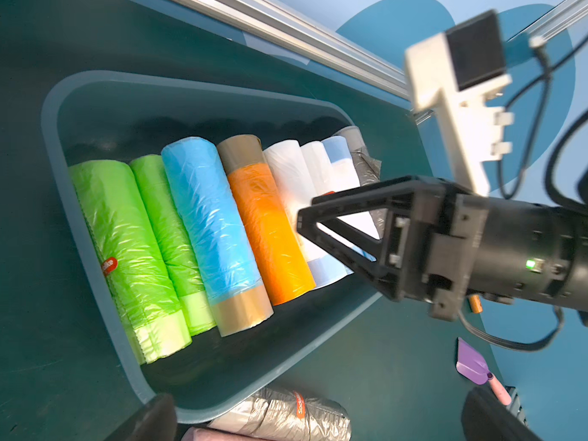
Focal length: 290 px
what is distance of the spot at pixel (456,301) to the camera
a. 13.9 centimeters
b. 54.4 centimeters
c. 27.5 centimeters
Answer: a
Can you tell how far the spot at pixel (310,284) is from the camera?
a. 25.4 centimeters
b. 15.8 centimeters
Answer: a
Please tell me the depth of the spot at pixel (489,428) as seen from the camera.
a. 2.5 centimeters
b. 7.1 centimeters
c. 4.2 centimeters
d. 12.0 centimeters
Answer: b
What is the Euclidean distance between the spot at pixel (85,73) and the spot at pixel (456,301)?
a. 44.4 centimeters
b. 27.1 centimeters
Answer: b
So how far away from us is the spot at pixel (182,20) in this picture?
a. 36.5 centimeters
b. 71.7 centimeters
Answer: a
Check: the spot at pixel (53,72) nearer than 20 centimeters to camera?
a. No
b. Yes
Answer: a
